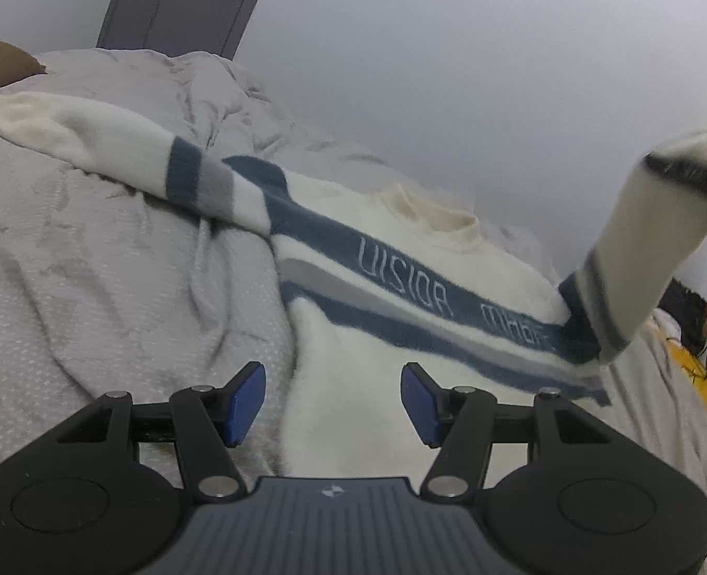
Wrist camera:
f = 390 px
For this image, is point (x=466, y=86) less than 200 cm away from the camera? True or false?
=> True
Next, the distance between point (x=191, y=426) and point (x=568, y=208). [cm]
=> 135.5 cm
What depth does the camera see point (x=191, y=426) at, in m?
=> 0.079 m
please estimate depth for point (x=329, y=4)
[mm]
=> 1112 mm
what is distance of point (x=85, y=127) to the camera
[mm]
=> 336 mm
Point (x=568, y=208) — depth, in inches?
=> 45.5 in
